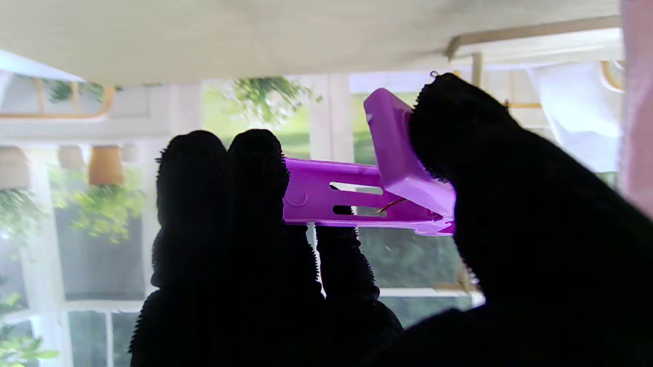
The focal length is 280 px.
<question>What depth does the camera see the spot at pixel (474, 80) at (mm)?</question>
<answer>The camera is 409 millimetres from the spot at pixel (474, 80).</answer>
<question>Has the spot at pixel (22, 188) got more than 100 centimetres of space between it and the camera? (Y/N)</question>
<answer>N</answer>
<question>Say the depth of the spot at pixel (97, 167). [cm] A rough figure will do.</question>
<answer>About 56 centimetres from the camera.</answer>
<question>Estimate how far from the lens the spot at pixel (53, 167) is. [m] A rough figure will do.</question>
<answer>Depth: 0.55 metres.</answer>
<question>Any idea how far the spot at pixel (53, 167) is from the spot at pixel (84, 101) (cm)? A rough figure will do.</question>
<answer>That's roughly 15 centimetres.</answer>
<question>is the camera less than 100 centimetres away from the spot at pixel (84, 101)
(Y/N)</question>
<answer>Y</answer>
